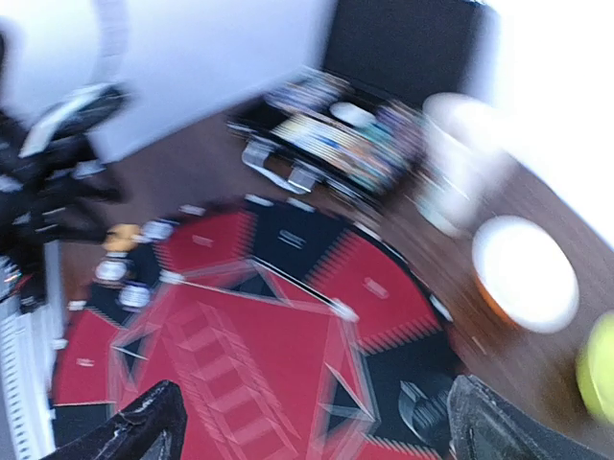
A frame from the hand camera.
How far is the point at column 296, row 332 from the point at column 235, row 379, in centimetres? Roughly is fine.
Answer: 8
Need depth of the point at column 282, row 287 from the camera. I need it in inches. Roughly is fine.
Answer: 14
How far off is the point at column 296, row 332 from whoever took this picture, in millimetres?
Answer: 324
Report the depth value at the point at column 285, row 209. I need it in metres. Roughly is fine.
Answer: 0.42
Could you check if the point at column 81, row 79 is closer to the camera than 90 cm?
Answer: Yep.
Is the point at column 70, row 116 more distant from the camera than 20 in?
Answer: Nope.
